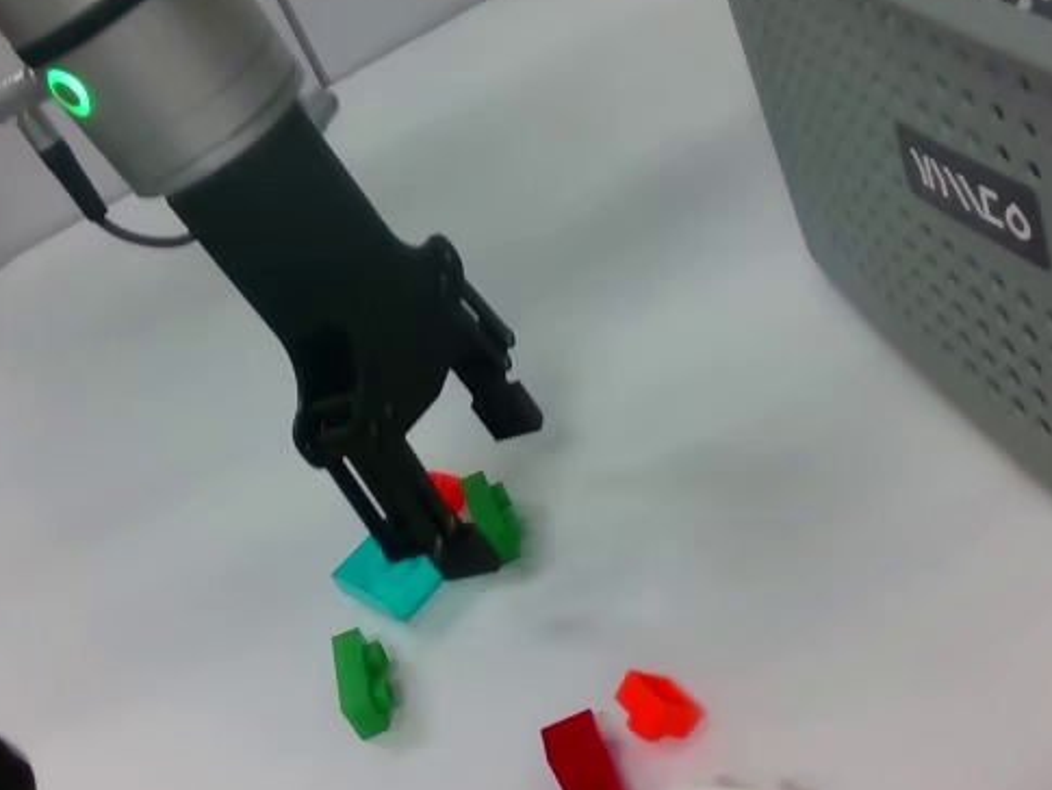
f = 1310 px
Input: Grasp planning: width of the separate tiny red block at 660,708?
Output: It's about 2.1 centimetres across.
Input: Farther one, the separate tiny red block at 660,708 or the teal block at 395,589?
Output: Farther: the teal block
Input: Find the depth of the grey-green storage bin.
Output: The camera is 26.9 centimetres from the grey-green storage bin.
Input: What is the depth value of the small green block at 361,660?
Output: I'd estimate 39.8 centimetres.
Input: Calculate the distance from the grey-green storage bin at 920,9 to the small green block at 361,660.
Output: I'd say 23.8 centimetres.
